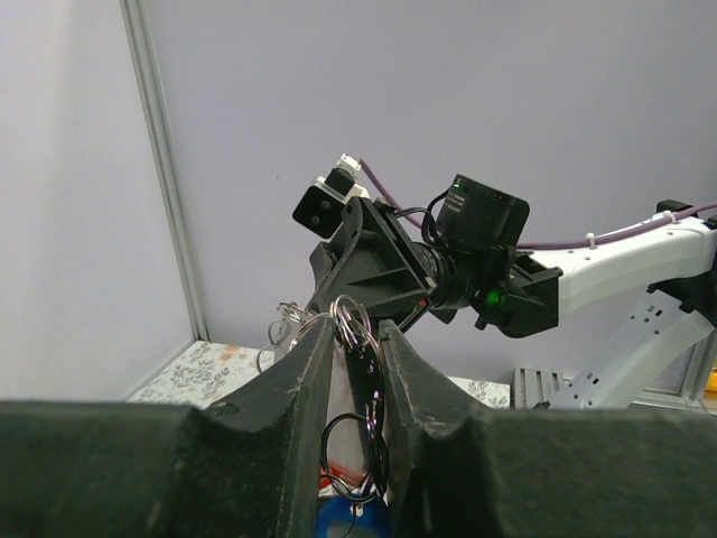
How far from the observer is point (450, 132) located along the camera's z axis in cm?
73.6

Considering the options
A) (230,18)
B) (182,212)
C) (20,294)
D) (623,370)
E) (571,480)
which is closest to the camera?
(571,480)

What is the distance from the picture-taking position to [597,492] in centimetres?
3.1

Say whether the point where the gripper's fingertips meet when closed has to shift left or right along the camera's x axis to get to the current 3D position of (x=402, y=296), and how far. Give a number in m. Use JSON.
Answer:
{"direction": "right", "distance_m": 0.031}

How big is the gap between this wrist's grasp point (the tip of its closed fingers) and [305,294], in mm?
807

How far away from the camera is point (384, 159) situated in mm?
786

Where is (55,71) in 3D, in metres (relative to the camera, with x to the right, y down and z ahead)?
(-0.480, -0.320, 0.676)

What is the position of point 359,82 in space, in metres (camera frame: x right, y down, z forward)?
(-0.004, -0.331, 0.746)

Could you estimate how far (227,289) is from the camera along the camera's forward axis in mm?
1004

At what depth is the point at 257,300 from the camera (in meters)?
0.991

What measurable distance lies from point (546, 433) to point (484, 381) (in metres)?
0.861

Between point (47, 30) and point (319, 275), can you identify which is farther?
point (47, 30)

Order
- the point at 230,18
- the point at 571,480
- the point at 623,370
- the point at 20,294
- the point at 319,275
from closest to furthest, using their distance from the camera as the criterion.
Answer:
the point at 571,480, the point at 319,275, the point at 623,370, the point at 20,294, the point at 230,18

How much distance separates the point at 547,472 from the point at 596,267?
427mm

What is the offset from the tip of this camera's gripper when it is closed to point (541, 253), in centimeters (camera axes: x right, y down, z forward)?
(18.1, -3.9, 27.7)

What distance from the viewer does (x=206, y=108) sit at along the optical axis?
0.845 meters

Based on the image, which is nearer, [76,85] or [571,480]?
[571,480]

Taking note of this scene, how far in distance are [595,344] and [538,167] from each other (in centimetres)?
35.3

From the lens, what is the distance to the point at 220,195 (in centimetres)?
91.3

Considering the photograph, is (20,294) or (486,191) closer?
(486,191)

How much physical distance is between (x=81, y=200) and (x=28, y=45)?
0.234m

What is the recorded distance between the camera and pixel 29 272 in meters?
0.665

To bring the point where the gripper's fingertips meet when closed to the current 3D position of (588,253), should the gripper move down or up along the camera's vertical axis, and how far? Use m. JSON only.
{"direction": "up", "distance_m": 0.039}

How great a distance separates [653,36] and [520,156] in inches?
9.16

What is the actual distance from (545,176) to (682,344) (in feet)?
1.141

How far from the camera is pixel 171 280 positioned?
974 millimetres

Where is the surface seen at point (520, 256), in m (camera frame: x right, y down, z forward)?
(0.152, -0.018, 0.416)
